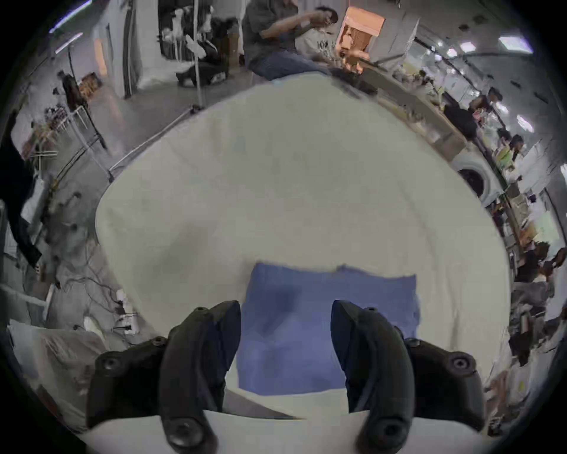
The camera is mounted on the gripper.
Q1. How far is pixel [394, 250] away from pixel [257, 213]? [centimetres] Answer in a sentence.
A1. Measured point to point, pixel [394, 250] and pixel [257, 213] are 24.2 cm apart.

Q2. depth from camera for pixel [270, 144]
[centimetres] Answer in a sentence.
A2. In this image, the depth of pixel [270, 144] is roughly 30.5 cm.

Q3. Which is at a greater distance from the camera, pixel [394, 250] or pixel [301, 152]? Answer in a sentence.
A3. Of pixel [394, 250] and pixel [301, 152], the one farther from the camera is pixel [301, 152].

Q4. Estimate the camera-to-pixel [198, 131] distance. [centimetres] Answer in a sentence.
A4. The distance between the lens and pixel [198, 131] is 29.8 cm.

